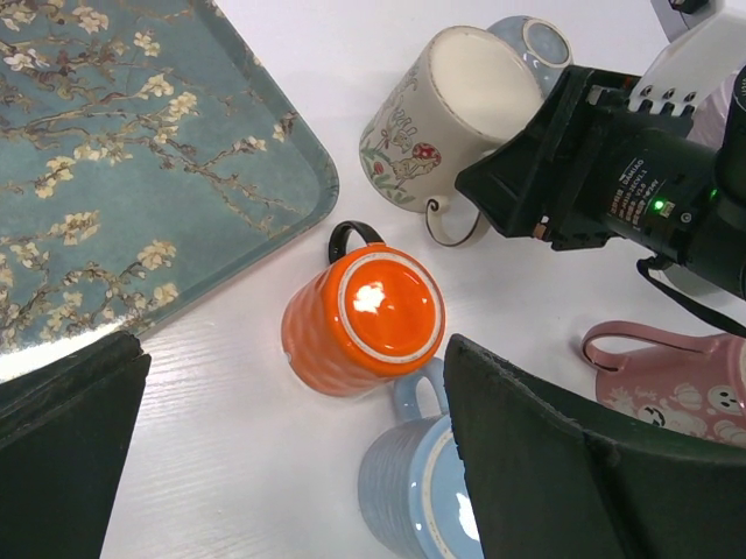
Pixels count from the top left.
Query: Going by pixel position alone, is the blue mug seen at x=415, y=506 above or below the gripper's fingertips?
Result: below
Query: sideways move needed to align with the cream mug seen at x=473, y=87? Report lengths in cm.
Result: right 11.8 cm
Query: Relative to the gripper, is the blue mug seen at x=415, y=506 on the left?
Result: no
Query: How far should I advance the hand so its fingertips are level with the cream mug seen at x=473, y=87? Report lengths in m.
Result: approximately 0.249 m
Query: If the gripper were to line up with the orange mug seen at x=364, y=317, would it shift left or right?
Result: right
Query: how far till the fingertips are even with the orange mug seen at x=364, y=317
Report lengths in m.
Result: approximately 0.092 m
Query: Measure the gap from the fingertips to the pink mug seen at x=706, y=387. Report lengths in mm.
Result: approximately 367 mm
